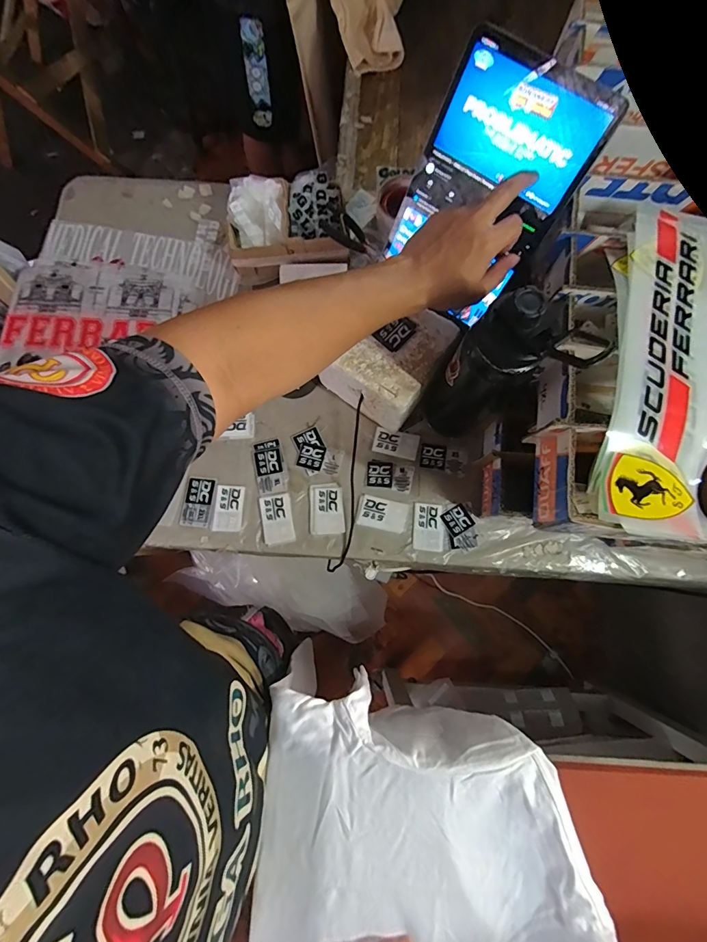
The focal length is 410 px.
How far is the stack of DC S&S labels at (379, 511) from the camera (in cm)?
57.7
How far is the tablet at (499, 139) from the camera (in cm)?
45.0
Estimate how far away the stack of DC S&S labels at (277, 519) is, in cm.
57.5
